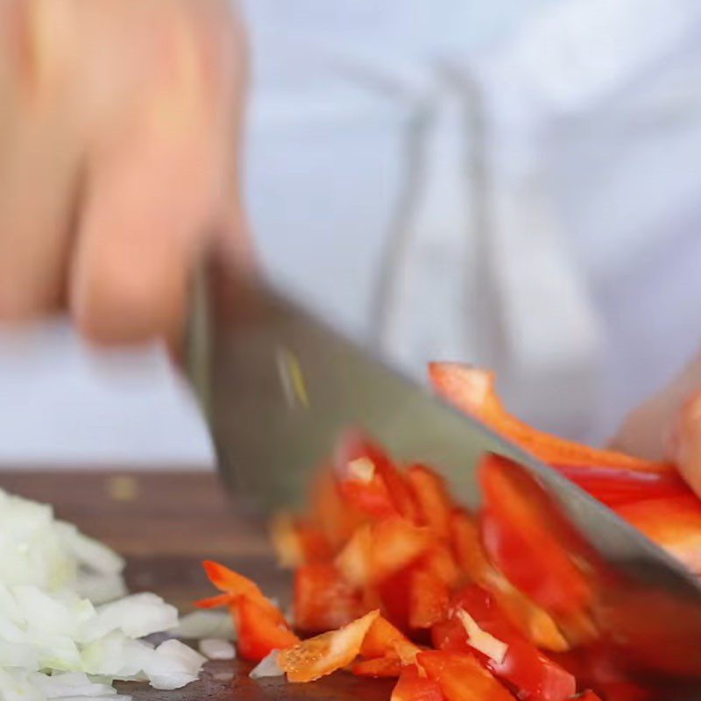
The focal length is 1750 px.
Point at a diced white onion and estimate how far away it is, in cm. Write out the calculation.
Pixel: (205, 626)
Edge pixels: (171, 631), (233, 625)
Size in pixels = √((233 - 171)² + (631 - 625)²) = 62 px
Real size ≈ 1.1 cm
Distance = focal length · real size / size in pixels = 1750 · 1.1 / 62 = 31.0 cm
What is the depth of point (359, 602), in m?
0.303
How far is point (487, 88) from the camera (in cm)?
45.2
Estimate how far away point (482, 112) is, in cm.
45.4
